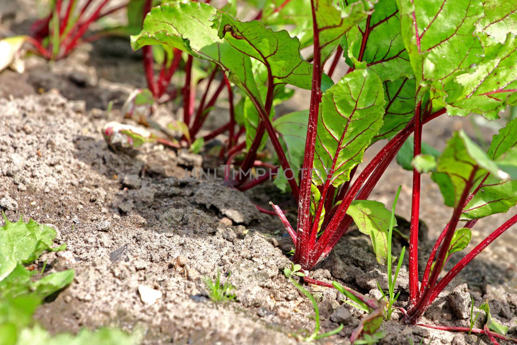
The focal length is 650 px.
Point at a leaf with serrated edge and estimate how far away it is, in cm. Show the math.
Position in the image: (346, 125)
Opposite edges: (323, 183), (368, 70)
Size in pixels = √((368 − 323)² + (183 − 70)²) = 122 px
Physical size ≈ 7.5 cm
Depth = focal length × physical size / size in pixels = 650 × 7.5 / 122 = 40.0 cm
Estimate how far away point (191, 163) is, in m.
0.541
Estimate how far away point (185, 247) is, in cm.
41.6
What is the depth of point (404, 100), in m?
0.422
